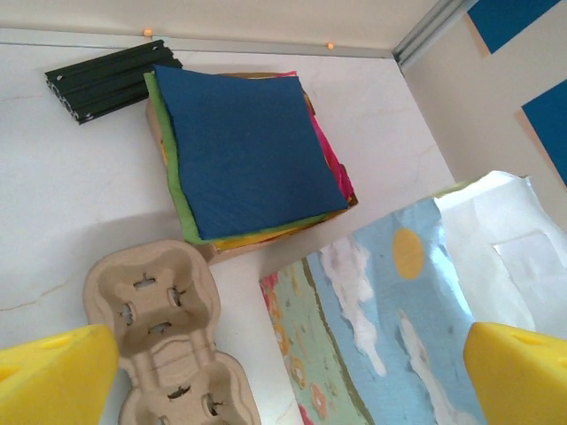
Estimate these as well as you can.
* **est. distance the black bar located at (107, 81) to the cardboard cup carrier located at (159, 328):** 28.6 cm
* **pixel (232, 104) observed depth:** 41.2 cm
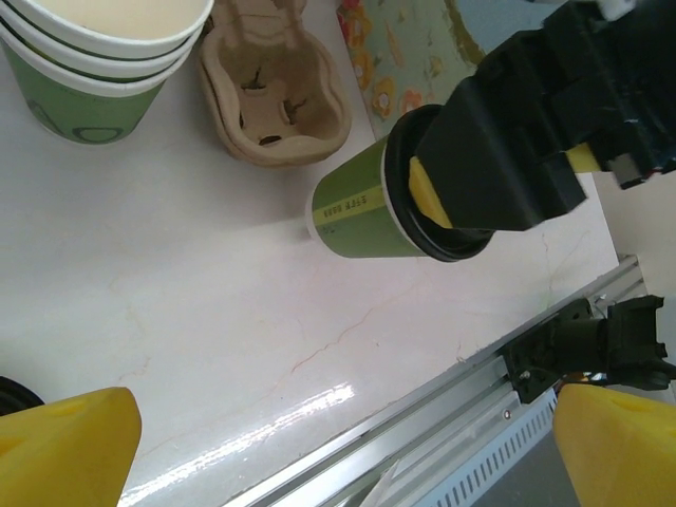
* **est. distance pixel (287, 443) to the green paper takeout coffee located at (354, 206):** 19.0 cm
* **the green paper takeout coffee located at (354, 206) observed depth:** 24.5 cm
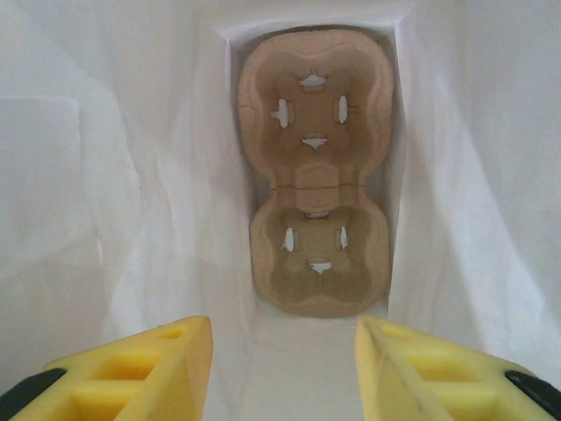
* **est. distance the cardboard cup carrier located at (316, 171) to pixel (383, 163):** 5.7 cm
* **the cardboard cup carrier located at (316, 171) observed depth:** 25.6 cm
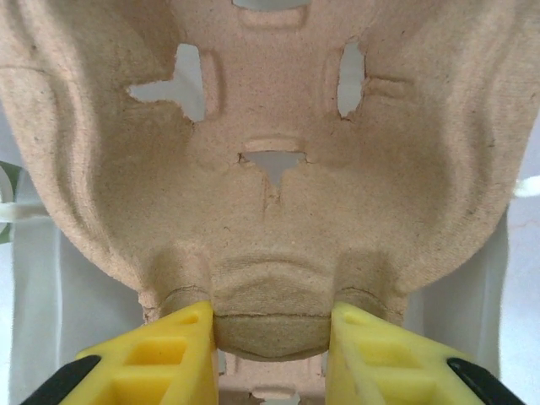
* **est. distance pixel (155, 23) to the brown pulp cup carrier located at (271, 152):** 4.7 cm
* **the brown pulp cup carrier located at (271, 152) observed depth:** 10.4 cm
